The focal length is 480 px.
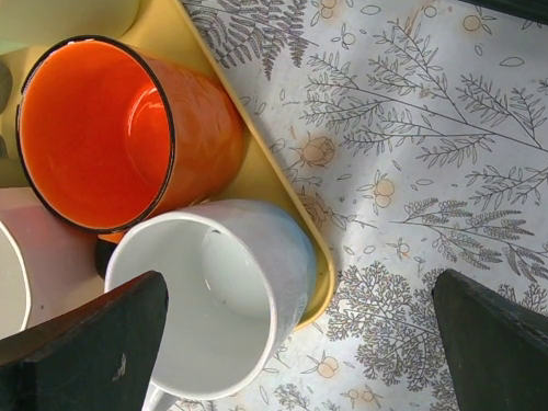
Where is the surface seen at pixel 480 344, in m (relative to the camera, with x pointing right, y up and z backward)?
(0.049, -0.033, -0.108)

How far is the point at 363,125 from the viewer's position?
0.269 metres

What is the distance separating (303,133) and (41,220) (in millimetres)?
146

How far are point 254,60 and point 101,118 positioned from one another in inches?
3.74

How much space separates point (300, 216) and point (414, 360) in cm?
11.0

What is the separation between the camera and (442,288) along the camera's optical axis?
0.460ft

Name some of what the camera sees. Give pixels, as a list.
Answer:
- white cup (250, 273)

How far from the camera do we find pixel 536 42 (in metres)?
0.235

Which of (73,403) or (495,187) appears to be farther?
(495,187)

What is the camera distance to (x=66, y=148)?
0.258m

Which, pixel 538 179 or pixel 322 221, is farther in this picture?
pixel 322 221

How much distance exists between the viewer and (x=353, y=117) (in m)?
0.270

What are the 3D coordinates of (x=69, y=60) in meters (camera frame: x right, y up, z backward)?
(-0.096, 0.068, -0.230)

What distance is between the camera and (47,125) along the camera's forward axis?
9.65 inches

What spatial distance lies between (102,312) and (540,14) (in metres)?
0.229

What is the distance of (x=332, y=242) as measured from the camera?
0.283 meters

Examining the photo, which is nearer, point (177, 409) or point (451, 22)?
point (451, 22)

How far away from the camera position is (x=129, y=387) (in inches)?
4.65
